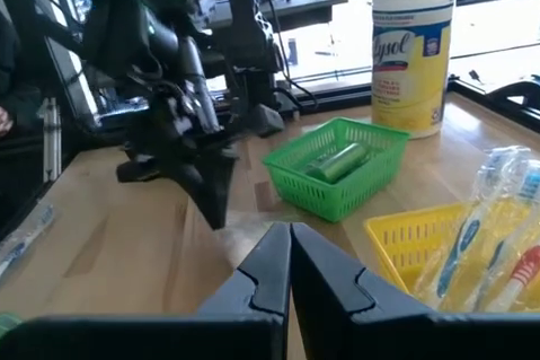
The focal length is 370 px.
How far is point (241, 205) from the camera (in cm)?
45.0
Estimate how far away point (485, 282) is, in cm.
26.0
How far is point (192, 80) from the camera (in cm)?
36.8
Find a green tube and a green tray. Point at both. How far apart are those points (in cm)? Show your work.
Green tube: pixel (343, 161), depth ≈ 42.1 cm
Green tray: pixel (330, 200), depth ≈ 37.7 cm
Gap in the image plane ≈ 4.7 cm
Depth gap = 42.1 - 37.7 = 4.4 cm
Distance = sqrt(gap in the image plane^2 + depth gap^2) = sqrt(4.7^2 + 4.4^2) = 6.4 cm
